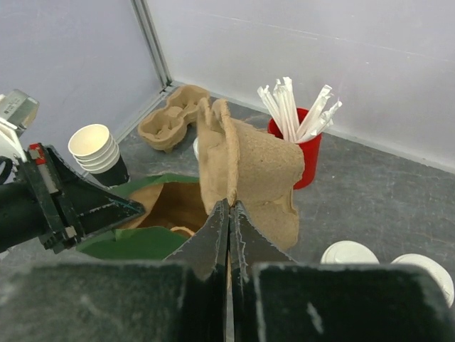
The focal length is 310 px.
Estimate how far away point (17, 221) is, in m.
0.26
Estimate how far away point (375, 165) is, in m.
0.71
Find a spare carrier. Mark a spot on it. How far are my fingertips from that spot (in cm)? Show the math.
Where the fingertips would meet: pixel (229, 206), depth ≈ 15.0 cm
Spare carrier: pixel (173, 120), depth ≈ 79.2 cm
Forward = object depth - fingertip depth = 79.2 - 15.0 = 64.2 cm
Right of the fingertips ≈ -15.1 cm
Down from the fingertips ≈ -14.9 cm
Distance = √(forward² + right² + down²) = √(64.2² + (-15.1)² + (-14.9)²) = 67.6 cm
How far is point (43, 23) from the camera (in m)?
0.65
